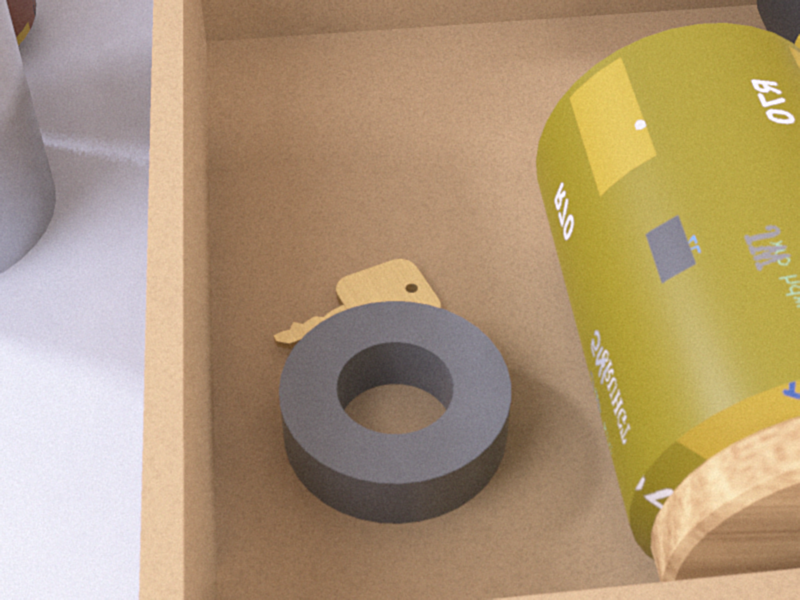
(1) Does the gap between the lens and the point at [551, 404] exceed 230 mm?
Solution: Yes.
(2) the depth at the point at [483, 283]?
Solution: Around 409 mm.
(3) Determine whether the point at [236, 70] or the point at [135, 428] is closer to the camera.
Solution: The point at [135, 428].
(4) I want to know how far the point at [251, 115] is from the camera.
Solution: Around 464 mm.
